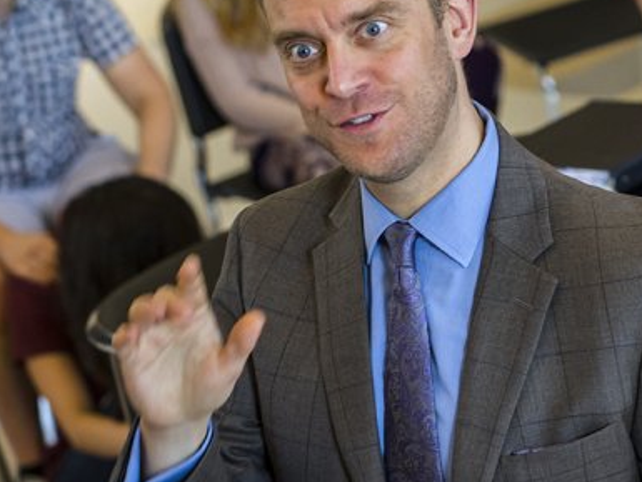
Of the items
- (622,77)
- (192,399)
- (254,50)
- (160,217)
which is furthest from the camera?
(622,77)

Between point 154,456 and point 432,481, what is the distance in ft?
0.87

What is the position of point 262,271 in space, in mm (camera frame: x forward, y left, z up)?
(1838, 61, -31)

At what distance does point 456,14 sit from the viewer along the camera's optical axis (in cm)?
174

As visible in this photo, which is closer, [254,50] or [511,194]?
[511,194]

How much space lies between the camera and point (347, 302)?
1.76 metres

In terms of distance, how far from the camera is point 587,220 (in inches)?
66.4

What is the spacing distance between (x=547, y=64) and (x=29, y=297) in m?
1.51

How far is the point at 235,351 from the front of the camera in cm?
156

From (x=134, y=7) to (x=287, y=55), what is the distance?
5.72m

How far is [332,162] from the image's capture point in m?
3.98

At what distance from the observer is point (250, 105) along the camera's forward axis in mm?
3994

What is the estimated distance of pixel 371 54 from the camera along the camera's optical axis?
1682mm

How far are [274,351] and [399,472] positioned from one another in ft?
0.63

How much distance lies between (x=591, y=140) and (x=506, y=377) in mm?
1068

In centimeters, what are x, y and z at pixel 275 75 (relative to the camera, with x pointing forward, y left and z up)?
(403, 10, 38)

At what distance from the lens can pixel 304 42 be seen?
169cm

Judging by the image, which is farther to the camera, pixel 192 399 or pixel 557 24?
pixel 557 24

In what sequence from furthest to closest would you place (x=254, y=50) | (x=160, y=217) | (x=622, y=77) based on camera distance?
1. (x=622, y=77)
2. (x=254, y=50)
3. (x=160, y=217)

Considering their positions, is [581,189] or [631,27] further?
[631,27]

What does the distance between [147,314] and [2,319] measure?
2.28 meters

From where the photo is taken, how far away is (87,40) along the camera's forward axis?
13.2ft

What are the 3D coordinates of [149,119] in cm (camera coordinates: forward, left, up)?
(407, 40, 28)
